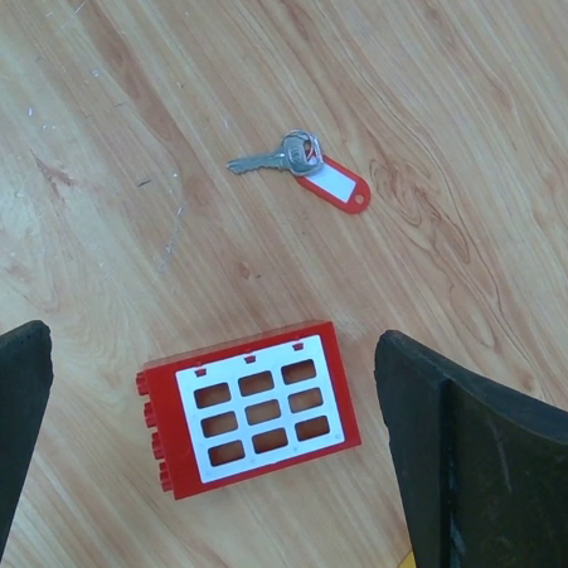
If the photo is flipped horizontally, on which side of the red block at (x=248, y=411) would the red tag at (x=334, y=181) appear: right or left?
left
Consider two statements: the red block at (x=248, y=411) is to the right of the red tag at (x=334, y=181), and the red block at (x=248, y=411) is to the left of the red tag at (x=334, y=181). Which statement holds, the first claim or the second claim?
the second claim
